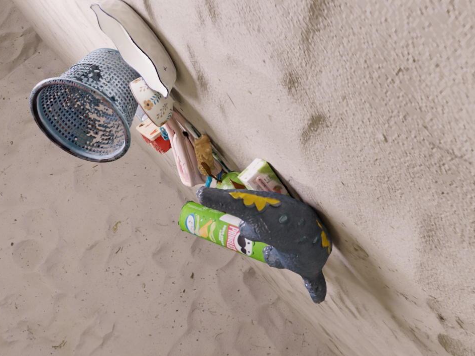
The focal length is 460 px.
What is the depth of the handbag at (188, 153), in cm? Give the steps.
Edges: (173, 110), (204, 181)
True size ≈ 20.0 cm
Size in the image = √((204 - 173)² + (181 - 110)²) = 77 px
Depth = focal length × true size / size in the image = 460 × 20.0 / 77 = 119.5 cm
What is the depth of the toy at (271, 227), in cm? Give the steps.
Edges: (200, 187), (324, 299)
True size ≈ 28.9 cm
Size in the image = √((324 - 200)² + (299 - 187)²) = 167 px
Depth = focal length × true size / size in the image = 460 × 28.9 / 167 = 79.6 cm
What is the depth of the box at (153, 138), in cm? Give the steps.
Edges: (139, 123), (169, 149)
True size ≈ 11.4 cm
Size in the image = √((169 - 139)² + (149 - 123)²) = 40 px
Depth = focal length × true size / size in the image = 460 × 11.4 / 40 = 131.1 cm
